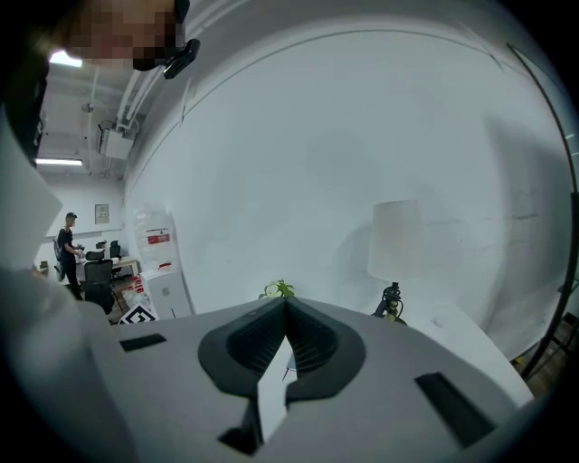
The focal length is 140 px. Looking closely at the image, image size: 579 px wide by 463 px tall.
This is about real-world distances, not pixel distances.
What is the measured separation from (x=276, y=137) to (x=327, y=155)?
23.9cm

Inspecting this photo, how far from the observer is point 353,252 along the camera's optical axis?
43.6cm

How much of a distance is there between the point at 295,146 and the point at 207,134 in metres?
0.630

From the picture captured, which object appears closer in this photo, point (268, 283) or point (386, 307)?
point (386, 307)

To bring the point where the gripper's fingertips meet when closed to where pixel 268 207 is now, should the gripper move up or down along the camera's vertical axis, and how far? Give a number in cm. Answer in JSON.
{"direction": "up", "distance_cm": 14.4}

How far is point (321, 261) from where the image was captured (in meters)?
0.480

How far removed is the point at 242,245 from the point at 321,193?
0.420 metres

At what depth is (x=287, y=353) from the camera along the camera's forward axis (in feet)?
1.767

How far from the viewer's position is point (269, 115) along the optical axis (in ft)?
1.675

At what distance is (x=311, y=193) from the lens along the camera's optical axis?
47.6cm

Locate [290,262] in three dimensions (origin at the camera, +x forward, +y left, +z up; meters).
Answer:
(0.526, -0.006, -0.128)

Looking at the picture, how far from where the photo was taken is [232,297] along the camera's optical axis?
0.681 meters

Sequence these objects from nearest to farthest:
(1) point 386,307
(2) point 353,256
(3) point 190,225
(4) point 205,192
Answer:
(1) point 386,307
(2) point 353,256
(4) point 205,192
(3) point 190,225

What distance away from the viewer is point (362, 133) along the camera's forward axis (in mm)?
386

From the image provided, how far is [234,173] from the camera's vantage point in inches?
23.75

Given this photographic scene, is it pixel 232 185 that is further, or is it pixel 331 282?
pixel 232 185

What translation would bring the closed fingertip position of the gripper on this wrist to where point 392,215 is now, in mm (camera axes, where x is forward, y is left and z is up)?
(160, -240, 85)

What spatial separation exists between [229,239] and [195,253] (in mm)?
366

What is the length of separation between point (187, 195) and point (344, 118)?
0.982 m

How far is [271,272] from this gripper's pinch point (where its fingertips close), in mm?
477

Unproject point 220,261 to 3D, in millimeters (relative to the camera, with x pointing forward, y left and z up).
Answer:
(694, 378, -175)

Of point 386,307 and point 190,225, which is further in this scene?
point 190,225

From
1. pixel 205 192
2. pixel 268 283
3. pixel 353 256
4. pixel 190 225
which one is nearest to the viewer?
pixel 353 256

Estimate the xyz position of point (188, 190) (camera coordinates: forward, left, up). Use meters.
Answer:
(0.775, 0.673, 0.265)

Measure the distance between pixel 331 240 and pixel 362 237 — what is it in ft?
0.342

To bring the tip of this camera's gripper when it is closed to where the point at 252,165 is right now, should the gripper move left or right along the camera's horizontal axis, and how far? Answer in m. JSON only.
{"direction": "left", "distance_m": 0.154}

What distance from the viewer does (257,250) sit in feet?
1.912
